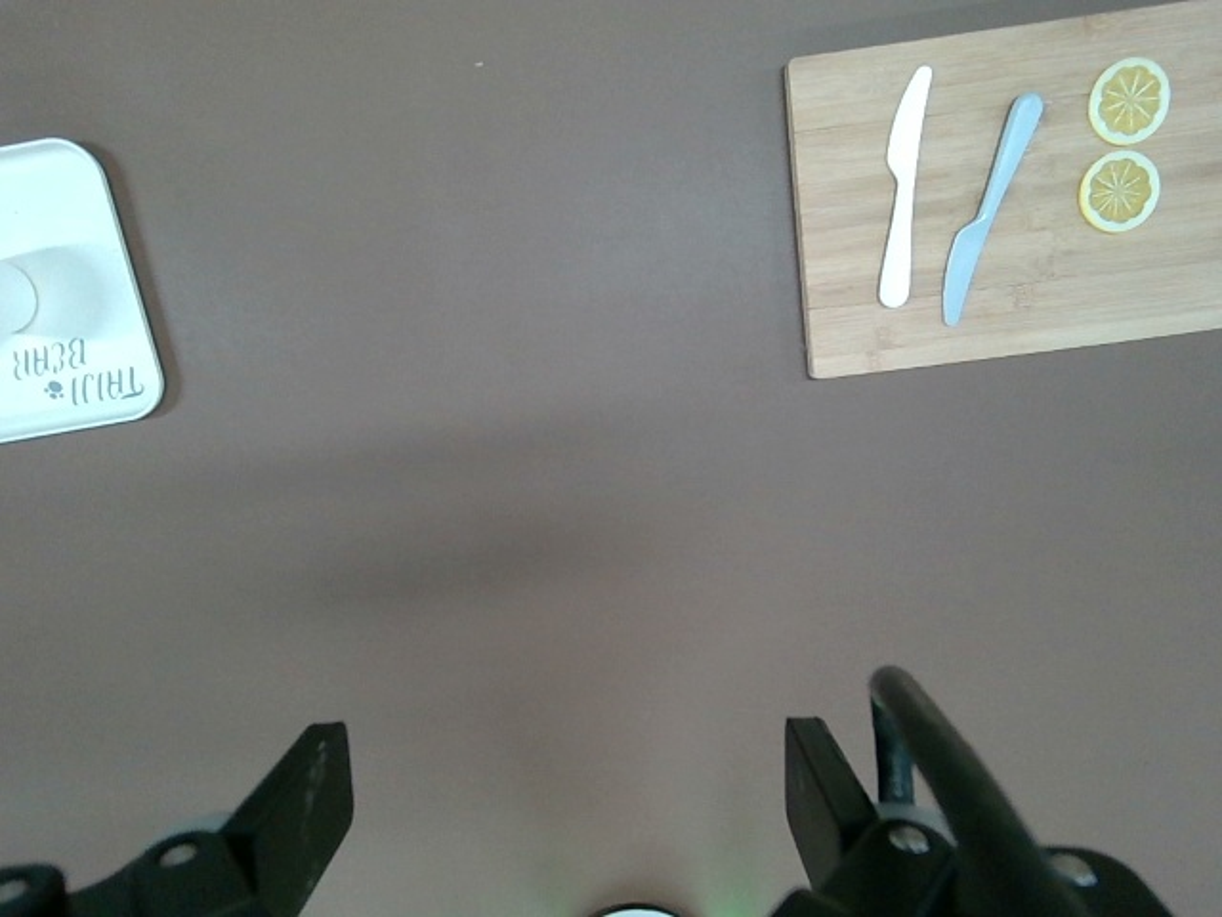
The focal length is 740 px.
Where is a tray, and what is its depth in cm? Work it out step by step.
Pixel: (77, 373)
Edge pixels: (83, 148), (83, 428)
Apparent size = 428 - 148 = 280 px
True size ≈ 22.2 cm
Depth = focal length * true size / apparent size = 740 * 22.2 / 280 = 58.7 cm
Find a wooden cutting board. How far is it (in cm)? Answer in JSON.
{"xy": [995, 323], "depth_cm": 58.2}
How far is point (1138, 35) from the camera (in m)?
0.544
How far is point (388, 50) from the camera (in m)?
0.557
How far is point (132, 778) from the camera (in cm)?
67.7
